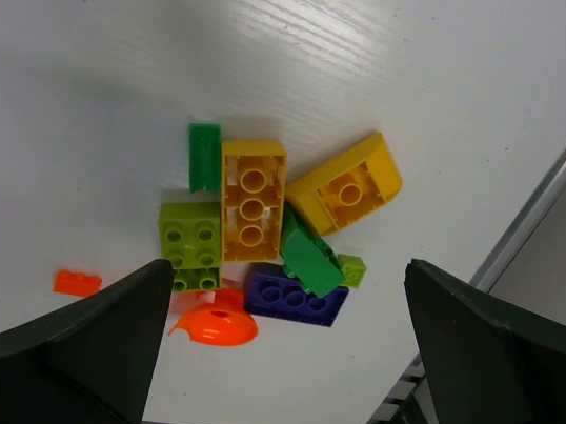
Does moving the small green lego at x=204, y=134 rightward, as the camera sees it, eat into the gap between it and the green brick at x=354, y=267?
yes
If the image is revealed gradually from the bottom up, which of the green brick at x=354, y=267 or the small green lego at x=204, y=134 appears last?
the small green lego
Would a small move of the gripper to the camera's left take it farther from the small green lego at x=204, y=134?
no
